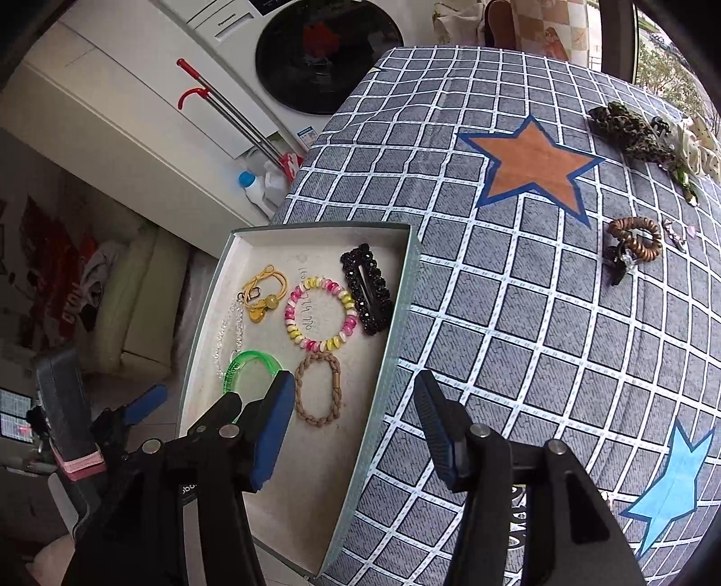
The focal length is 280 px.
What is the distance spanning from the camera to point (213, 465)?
0.060m

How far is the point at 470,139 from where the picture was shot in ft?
0.778

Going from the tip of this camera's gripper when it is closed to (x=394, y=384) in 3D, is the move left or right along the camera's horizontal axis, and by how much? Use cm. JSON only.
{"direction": "right", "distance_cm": 3.1}

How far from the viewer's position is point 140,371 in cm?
86.4

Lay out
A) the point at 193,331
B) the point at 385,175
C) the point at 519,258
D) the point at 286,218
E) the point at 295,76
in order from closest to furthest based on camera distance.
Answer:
the point at 519,258, the point at 385,175, the point at 286,218, the point at 295,76, the point at 193,331

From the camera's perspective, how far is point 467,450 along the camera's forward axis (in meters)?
0.070

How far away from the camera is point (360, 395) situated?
0.684 feet

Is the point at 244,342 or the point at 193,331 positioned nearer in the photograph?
the point at 244,342

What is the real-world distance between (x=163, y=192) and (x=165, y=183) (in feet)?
0.135

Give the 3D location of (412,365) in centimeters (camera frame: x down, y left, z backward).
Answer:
(4.3, -4.5, -20.2)

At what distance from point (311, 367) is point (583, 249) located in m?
0.254

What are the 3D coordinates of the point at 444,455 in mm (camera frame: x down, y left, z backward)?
(45, -28, -72)

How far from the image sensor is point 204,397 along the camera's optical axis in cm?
28.1

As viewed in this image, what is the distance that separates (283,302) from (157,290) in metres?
1.078

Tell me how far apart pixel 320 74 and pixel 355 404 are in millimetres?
1005

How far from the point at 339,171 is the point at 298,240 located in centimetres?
10.3

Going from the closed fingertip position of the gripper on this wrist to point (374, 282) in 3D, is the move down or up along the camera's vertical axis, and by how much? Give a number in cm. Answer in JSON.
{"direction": "up", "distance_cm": 5.7}

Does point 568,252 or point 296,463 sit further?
point 296,463

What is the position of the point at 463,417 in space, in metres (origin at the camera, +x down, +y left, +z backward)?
(0.036, -0.036, -0.082)

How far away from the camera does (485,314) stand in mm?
189

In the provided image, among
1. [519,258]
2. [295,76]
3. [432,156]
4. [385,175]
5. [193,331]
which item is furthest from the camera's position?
[193,331]

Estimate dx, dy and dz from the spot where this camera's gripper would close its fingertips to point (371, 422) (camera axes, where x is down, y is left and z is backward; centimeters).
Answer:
(3.9, -1.1, -4.3)

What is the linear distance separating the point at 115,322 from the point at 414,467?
43.49 inches

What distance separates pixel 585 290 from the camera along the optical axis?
0.158 m

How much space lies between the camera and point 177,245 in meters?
1.142

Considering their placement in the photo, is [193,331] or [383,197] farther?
[193,331]

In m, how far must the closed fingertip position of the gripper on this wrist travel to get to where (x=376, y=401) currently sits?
0.053
